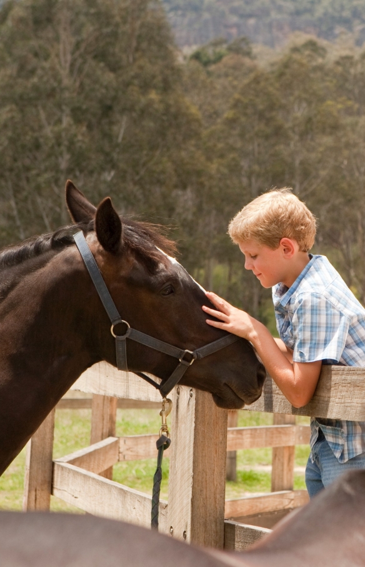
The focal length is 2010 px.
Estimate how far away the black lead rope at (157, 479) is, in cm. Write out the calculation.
Opposite edges: (167, 398), (155, 529)
Physical size ~ 34.0 cm
Size in pixels = sqrt((167 - 155)**2 + (529 - 398)**2) = 132 px
Distance from the camera = focal length * physical size / size in pixels = 2010 * 34.0 / 132 = 517.7 cm
